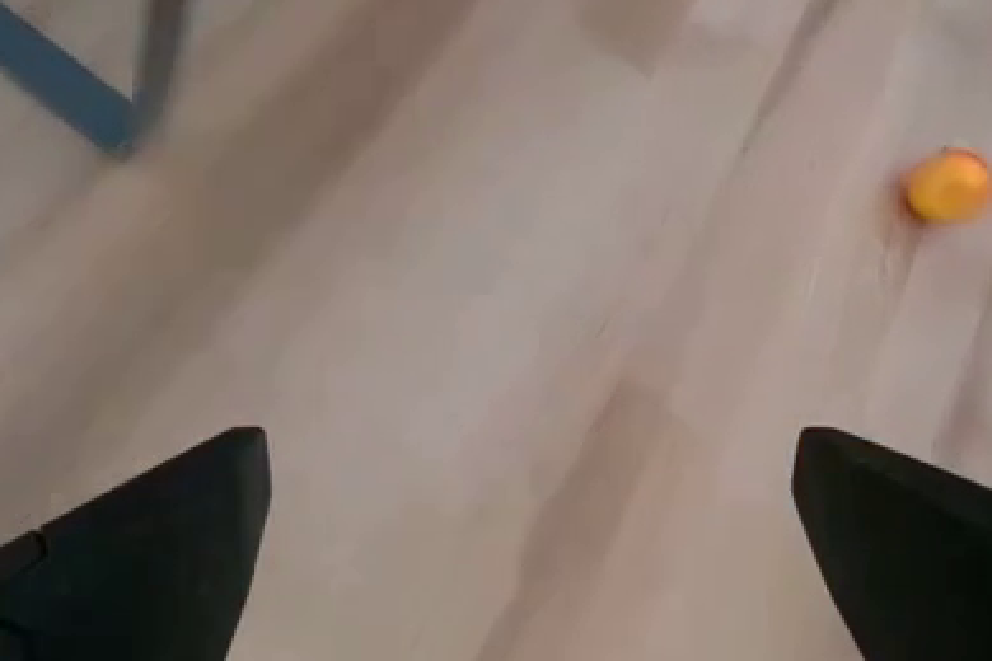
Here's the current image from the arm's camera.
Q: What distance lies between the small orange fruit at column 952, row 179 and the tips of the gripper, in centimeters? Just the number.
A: 29.8
